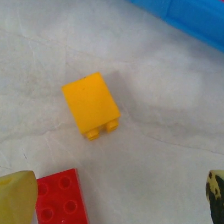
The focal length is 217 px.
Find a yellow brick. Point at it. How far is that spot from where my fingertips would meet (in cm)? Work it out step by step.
Where the fingertips would meet: pixel (121, 182), depth ≈ 9.3 cm
Yellow brick: pixel (91, 102), depth ≈ 15.7 cm
Ahead = object depth − fingertip depth = 15.7 − 9.3 = 6.4 cm
Right of the fingertips ≈ -2.1 cm
Down from the fingertips ≈ -3.3 cm
Total distance = √(ahead² + right² + down²) = √(6.4² + (-2.1)² + (-3.3)²) = 7.5 cm
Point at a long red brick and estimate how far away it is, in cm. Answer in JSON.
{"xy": [60, 201], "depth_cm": 14.9}
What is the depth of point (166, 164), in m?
0.181
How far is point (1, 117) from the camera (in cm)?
17.9
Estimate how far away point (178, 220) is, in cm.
17.0
